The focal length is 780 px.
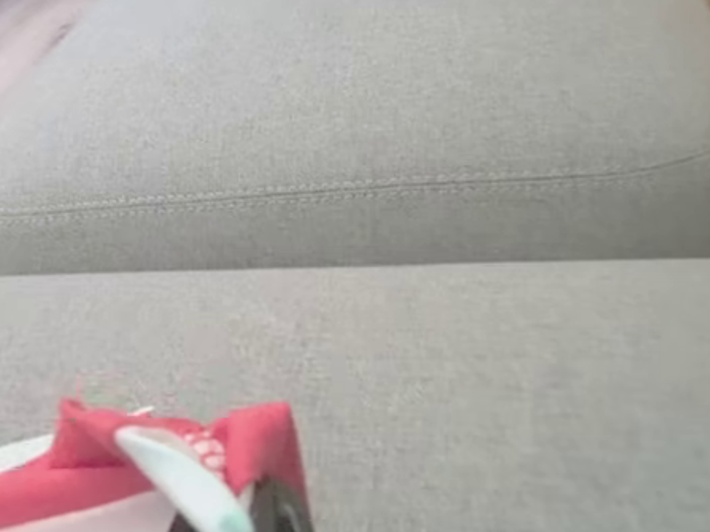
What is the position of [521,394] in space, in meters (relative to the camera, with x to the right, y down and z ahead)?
(0.053, 0.042, 0.260)

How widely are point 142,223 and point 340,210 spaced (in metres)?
0.127

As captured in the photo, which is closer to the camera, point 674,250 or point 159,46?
point 674,250

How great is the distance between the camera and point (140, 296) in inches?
13.70

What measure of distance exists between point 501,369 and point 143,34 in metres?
0.495

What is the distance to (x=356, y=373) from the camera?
27.7 centimetres

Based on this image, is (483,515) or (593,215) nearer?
(483,515)

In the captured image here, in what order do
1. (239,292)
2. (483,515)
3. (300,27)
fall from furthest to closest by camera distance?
(300,27)
(239,292)
(483,515)

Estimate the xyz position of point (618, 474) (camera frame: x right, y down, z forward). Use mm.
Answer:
(74, 58, 226)

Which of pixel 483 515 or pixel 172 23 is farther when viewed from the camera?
pixel 172 23

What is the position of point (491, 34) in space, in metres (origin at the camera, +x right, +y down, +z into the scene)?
(0.083, -0.143, 0.562)

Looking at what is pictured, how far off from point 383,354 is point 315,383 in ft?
0.093

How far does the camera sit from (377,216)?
0.479 metres

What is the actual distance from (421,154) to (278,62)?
0.142 meters

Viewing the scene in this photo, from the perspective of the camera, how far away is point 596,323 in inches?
11.59

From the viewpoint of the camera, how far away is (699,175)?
475 millimetres

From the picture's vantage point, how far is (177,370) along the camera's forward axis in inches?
11.35

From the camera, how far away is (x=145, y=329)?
1.052ft

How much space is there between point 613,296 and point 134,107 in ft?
1.220

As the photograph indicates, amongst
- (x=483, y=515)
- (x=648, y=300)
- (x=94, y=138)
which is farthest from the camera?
(x=94, y=138)

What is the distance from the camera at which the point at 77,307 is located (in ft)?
1.127

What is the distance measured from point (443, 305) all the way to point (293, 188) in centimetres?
19.8

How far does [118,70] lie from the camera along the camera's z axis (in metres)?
0.609
